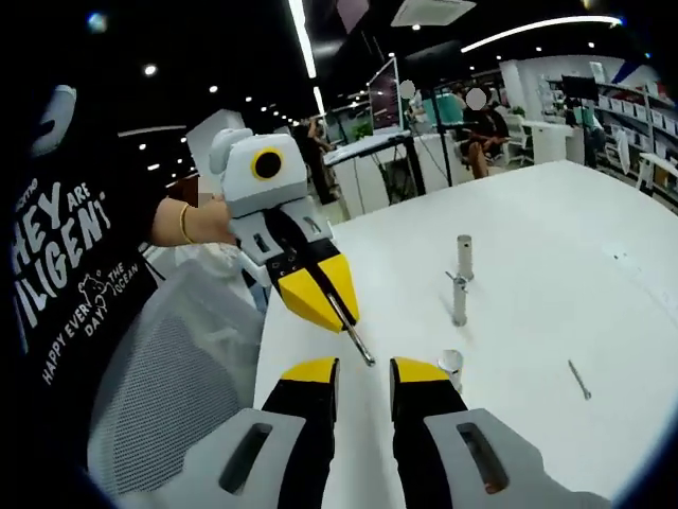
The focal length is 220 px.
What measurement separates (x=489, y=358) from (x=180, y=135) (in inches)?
206.09

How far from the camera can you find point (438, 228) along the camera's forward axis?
1.373 ft

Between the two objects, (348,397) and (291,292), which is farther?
(348,397)

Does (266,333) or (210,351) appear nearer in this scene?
(210,351)

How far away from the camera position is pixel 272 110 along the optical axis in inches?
165.44

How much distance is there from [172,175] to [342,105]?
445.3 cm

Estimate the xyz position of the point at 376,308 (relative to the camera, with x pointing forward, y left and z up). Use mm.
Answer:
(298, -32, -66)

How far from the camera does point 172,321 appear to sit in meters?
0.216

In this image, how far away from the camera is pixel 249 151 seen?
146 mm

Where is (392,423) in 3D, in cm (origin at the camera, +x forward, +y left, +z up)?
(16.2, -3.6, -15.0)

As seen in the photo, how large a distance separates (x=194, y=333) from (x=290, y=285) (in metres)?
0.227

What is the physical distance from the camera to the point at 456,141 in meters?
1.884

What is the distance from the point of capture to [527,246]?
0.285m

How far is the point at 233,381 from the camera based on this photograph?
25.0cm

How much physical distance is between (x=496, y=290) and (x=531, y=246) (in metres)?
0.126

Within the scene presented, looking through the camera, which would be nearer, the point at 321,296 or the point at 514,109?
the point at 321,296

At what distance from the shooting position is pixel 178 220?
0.265 meters
